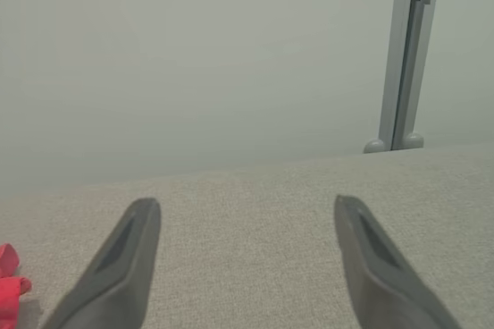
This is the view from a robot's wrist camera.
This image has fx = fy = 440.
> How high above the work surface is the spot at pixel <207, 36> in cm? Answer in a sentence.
Relative to the work surface, the height of the spot at pixel <207, 36> is 8.0 cm.
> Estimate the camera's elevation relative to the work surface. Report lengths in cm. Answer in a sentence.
The camera is 21.8 cm above the work surface.
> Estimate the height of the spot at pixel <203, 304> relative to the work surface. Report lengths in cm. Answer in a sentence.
Measured up from the work surface, the spot at pixel <203, 304> is at 0.0 cm.
